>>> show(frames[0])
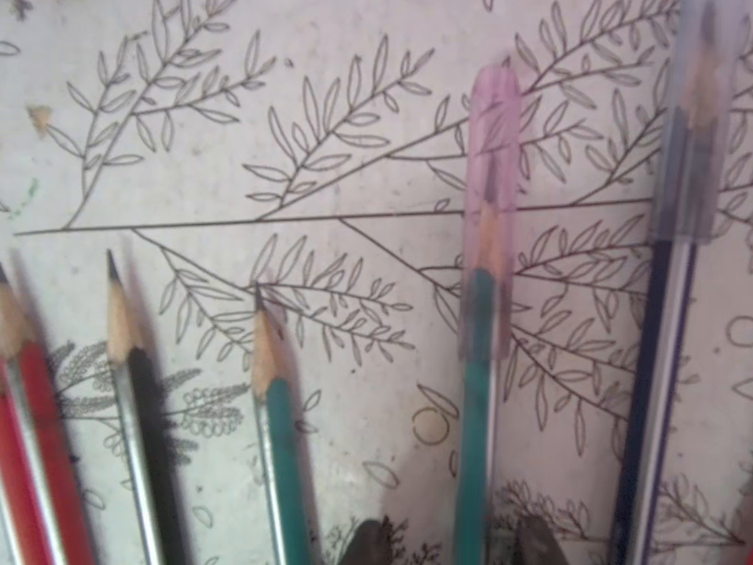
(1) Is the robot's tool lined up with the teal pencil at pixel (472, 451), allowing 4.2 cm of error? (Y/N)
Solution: Y
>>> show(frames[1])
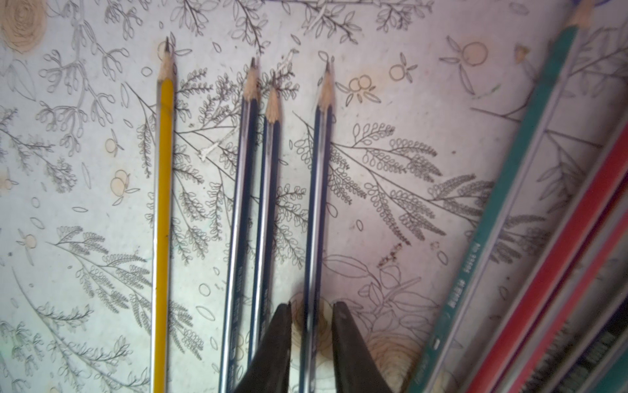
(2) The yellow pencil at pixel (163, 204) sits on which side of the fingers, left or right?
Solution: left
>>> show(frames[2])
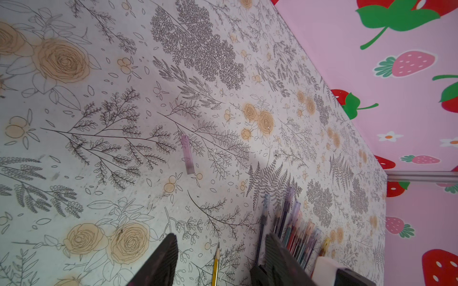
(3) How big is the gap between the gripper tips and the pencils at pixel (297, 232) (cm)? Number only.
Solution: 28.2
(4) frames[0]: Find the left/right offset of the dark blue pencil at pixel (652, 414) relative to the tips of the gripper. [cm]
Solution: 3.8 to the right
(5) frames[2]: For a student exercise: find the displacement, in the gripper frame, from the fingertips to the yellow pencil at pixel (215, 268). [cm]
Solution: 1.1 to the left, 14.6 down, 6.3 forward
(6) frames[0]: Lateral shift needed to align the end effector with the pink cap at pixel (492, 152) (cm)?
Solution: 0.7 to the right
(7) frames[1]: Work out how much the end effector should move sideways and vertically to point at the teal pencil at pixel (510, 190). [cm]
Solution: 7.0 to the right, 5.4 up
